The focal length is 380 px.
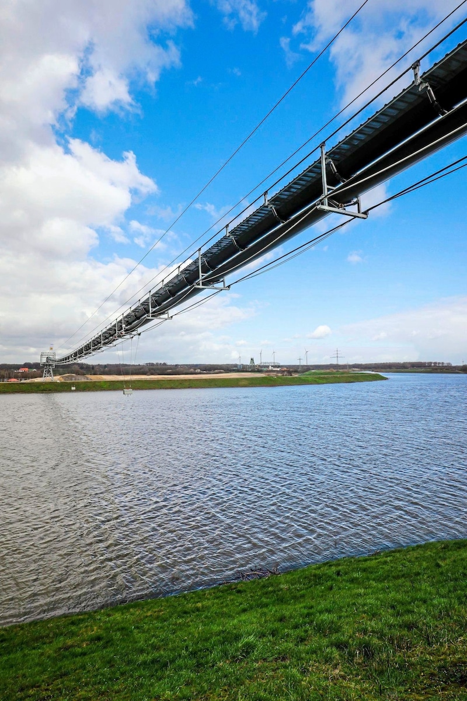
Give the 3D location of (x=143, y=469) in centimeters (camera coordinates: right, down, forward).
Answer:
(-597, 795, 2544)

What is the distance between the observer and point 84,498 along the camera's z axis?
19.9m

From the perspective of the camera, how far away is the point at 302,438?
34.8 meters

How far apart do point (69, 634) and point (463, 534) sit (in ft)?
43.3

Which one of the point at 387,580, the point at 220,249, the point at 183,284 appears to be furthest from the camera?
the point at 183,284

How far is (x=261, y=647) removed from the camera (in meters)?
7.32

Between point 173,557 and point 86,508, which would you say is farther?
point 86,508

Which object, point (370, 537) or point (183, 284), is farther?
point (183, 284)

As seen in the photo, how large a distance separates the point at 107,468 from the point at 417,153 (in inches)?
980

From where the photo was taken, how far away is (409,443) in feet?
103

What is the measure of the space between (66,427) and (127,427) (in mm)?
7105

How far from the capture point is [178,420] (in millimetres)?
49781

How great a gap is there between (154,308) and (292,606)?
21861mm

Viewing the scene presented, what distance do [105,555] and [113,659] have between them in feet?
21.8

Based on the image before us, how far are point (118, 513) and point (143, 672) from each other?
11.4 meters

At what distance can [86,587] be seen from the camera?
37.8 ft

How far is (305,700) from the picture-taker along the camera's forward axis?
562cm

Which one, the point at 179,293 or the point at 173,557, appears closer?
the point at 173,557

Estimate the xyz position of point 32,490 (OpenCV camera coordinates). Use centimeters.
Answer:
(-1098, 769, 2092)

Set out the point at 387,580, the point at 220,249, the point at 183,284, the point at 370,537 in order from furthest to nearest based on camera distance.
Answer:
the point at 183,284 → the point at 220,249 → the point at 370,537 → the point at 387,580

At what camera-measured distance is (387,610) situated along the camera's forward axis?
8.23 m

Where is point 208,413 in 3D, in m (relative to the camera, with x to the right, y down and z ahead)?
(-3.67, 9.36, 56.47)

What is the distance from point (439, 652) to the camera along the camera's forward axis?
6340mm
